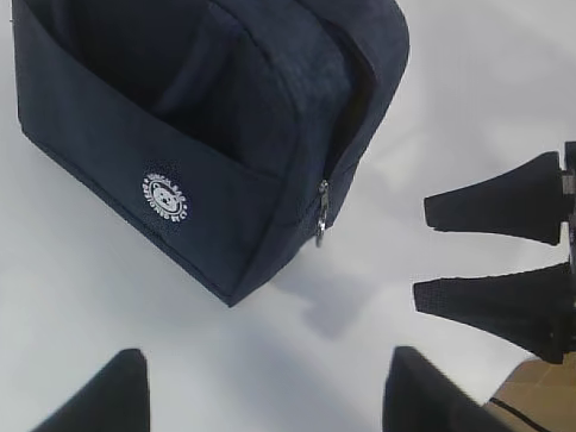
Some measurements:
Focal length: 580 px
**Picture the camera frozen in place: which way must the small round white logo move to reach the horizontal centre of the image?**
right

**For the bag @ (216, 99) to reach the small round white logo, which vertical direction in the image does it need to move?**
down

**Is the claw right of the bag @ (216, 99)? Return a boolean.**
true

